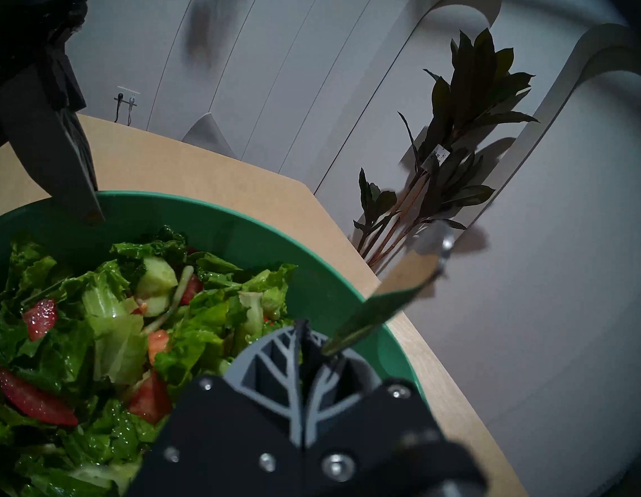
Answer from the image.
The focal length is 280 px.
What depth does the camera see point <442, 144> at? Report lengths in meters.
1.204 meters
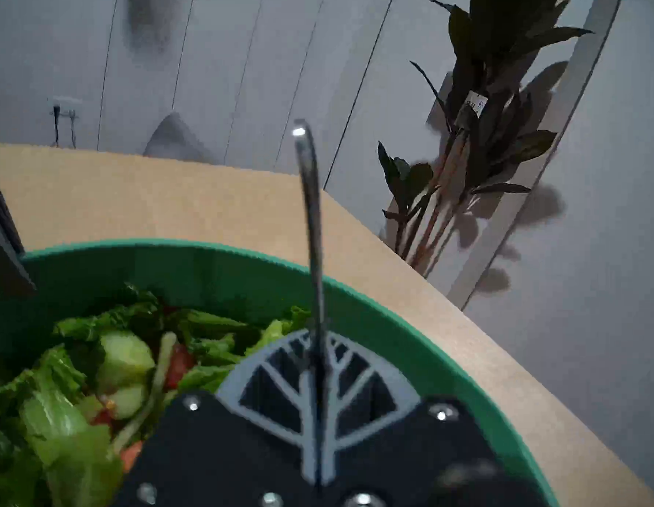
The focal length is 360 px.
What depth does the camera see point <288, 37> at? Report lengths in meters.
2.174 meters
